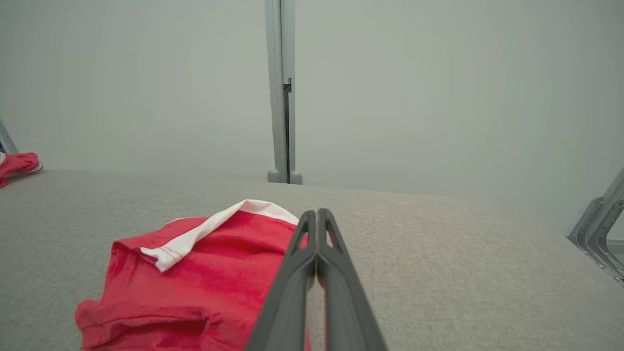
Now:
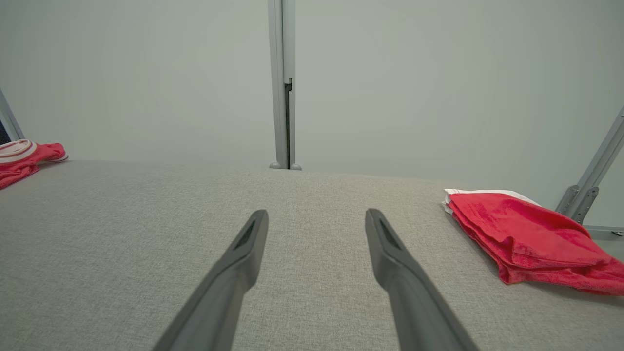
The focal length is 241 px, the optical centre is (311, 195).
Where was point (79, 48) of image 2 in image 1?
[63, 47]
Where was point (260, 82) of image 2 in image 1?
[257, 82]
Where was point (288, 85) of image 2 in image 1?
[288, 85]
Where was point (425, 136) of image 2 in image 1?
[438, 143]
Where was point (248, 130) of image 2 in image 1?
[244, 135]
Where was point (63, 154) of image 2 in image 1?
[37, 165]
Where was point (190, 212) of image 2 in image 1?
hidden
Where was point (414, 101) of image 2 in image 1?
[426, 104]
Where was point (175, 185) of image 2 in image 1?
[148, 208]
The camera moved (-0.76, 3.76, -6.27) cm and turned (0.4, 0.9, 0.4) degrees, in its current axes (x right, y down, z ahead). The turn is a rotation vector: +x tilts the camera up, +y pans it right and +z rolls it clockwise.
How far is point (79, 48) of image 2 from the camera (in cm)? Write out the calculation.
Match in image 1: (63, 47)
Lens distortion: too large to triangulate
Depth by eye ≈ 69.8 cm
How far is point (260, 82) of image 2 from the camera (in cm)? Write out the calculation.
Match in image 1: (257, 82)
Lens distortion: small
Corrected for the turn = (257, 82) rotated by (-0.4, -0.9, -0.4) degrees = (252, 84)
Disparity in x = 252 - 260 = -8 px, too small to triangulate
Depth by eye ≈ 71.0 cm
